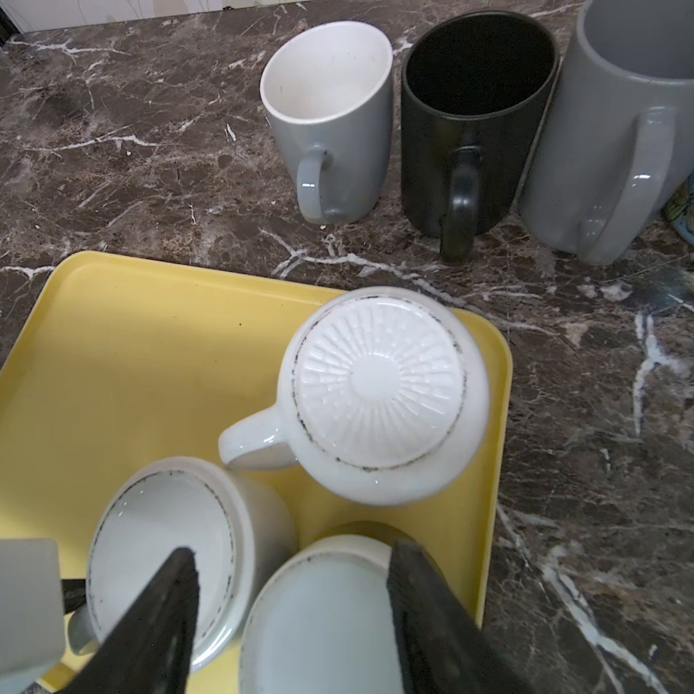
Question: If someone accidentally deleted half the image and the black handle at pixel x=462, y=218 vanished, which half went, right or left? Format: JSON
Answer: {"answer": "right"}

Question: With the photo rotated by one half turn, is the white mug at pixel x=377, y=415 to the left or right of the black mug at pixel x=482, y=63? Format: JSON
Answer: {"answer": "right"}

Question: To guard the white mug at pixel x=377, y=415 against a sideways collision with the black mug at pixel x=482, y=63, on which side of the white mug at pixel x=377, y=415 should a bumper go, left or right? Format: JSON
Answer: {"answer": "right"}

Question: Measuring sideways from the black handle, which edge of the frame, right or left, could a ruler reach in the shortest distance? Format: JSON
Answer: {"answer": "right"}

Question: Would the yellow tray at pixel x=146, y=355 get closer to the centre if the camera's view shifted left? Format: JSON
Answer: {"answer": "yes"}

